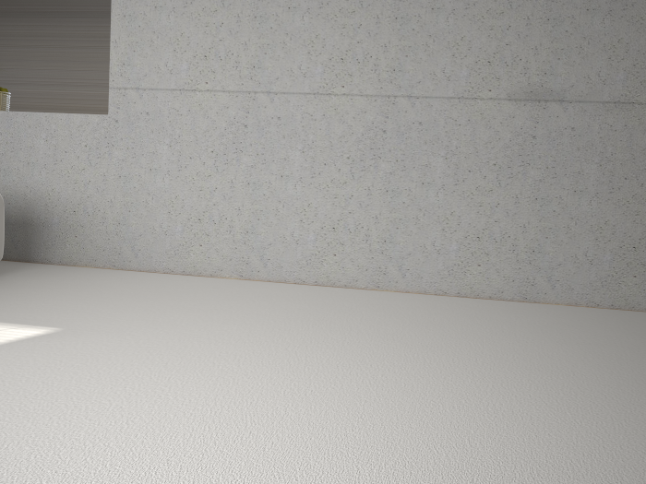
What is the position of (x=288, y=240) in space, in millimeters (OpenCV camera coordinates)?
(-218, -13, 5112)

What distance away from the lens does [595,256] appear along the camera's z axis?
4776 mm

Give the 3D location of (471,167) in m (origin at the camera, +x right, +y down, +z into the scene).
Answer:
(0.88, -0.45, 4.86)

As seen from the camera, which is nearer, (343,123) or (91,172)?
(343,123)

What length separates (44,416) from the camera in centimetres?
242

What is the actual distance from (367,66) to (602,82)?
135 cm

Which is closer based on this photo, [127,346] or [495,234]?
[127,346]

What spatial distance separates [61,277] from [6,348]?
181cm

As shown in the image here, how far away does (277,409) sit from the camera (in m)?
2.60

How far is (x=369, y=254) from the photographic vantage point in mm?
5026

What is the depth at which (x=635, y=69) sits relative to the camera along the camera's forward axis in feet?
15.2

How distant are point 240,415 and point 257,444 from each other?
0.26 m

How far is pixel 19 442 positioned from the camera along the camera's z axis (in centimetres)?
220

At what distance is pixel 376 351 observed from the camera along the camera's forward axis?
3.44 metres

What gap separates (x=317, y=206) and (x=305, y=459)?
2.97 m

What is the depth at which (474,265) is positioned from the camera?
16.1ft

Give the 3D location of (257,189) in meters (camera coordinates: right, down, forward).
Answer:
(-0.41, -0.33, 5.12)

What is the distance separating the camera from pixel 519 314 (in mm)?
4445

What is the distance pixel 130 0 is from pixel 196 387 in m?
3.24

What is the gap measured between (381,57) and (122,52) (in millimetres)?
1683

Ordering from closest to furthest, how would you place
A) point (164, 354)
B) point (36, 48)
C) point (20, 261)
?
point (164, 354)
point (20, 261)
point (36, 48)

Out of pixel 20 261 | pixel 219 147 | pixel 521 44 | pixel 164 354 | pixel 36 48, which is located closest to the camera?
pixel 164 354
